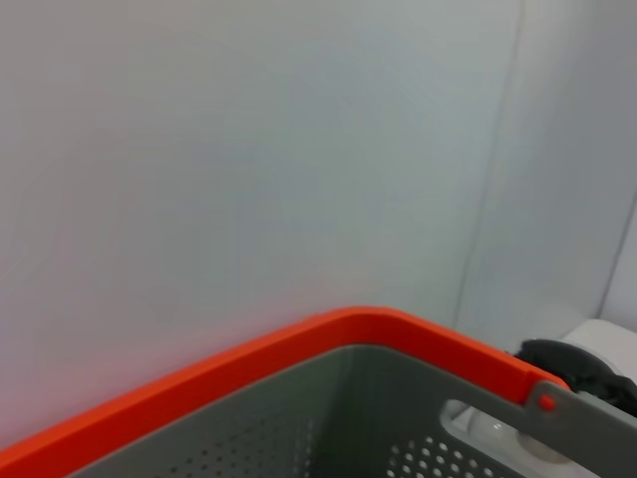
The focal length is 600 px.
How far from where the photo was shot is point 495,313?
0.596 metres

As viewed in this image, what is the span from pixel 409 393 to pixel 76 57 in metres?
0.274

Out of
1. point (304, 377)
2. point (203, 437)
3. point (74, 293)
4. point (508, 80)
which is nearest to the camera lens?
point (74, 293)

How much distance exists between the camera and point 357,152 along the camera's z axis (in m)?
0.363

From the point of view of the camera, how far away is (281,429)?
370 millimetres

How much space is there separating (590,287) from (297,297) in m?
0.560

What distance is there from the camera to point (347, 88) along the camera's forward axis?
337mm

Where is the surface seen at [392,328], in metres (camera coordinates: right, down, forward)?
(0.051, 0.054, 0.383)

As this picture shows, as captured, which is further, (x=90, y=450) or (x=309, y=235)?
(x=309, y=235)

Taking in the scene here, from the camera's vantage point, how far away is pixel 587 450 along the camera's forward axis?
32.2 cm

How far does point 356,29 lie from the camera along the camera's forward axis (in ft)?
1.072

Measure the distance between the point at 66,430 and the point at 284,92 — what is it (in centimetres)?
18.7

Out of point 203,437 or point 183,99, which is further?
point 203,437

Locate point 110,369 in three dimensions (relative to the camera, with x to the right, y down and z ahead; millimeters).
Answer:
(-95, 60, 289)

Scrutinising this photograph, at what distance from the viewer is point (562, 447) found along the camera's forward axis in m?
0.333

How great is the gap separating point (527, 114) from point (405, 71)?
179mm

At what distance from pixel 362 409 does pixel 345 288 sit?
0.081 m

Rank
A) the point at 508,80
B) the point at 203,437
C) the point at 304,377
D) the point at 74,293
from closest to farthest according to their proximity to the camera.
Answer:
the point at 74,293 < the point at 203,437 < the point at 304,377 < the point at 508,80

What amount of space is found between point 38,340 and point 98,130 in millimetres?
92

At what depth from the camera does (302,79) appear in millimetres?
311

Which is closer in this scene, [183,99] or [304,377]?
[183,99]

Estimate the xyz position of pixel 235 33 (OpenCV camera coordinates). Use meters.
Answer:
(-0.034, -0.095, 0.275)

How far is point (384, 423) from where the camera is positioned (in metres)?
0.401
